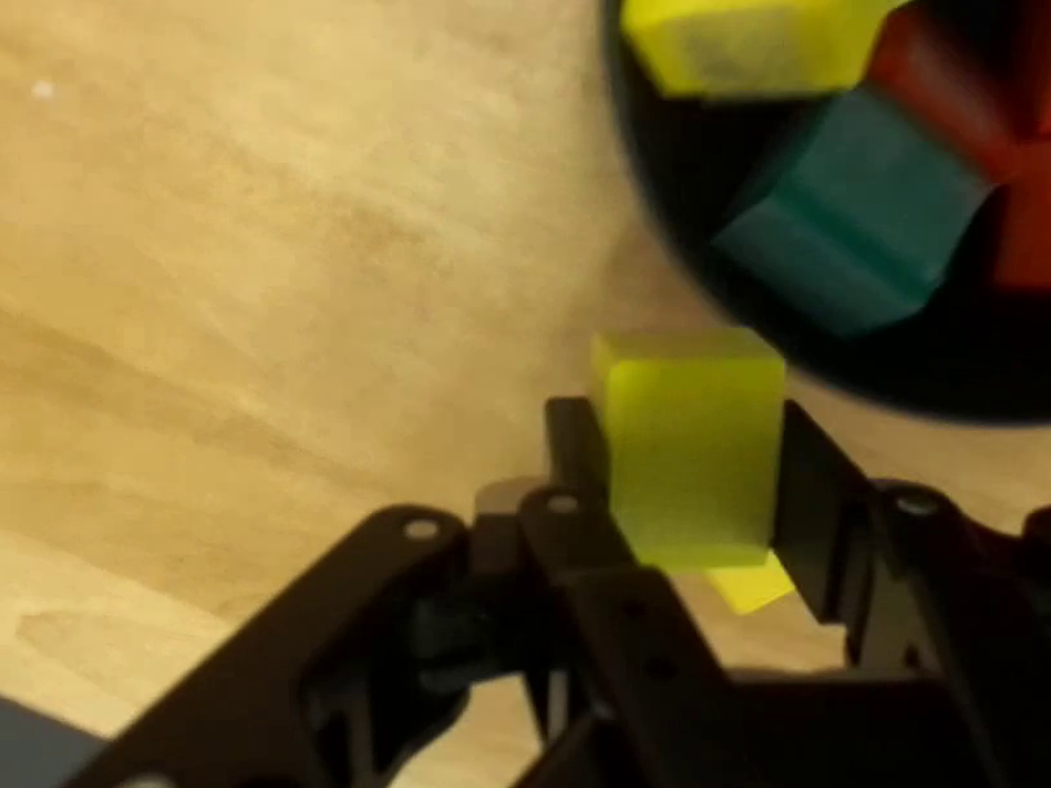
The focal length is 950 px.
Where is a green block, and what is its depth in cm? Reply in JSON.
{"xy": [856, 206], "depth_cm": 19.0}
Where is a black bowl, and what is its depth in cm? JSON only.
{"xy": [1000, 357], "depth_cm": 20.8}
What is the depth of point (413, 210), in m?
0.262
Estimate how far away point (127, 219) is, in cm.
27.2
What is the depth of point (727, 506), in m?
0.160
